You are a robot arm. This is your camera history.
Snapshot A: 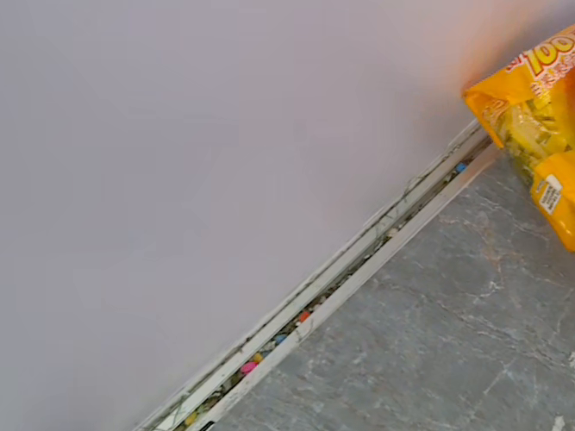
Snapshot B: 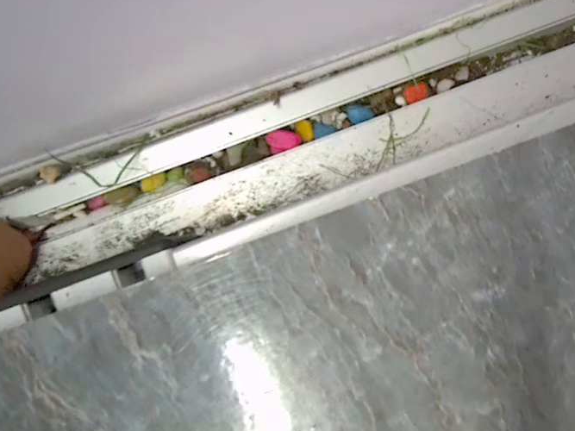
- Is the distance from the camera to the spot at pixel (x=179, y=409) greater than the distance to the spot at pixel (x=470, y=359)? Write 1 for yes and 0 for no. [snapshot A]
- 1
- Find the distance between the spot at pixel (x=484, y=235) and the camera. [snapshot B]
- 6.5 inches
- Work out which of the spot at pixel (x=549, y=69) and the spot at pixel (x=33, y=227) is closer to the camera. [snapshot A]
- the spot at pixel (x=33, y=227)
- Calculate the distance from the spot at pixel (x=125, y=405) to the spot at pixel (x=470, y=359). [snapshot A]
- 9.1 inches
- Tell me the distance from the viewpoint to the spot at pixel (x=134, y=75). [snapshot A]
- 11.5 inches
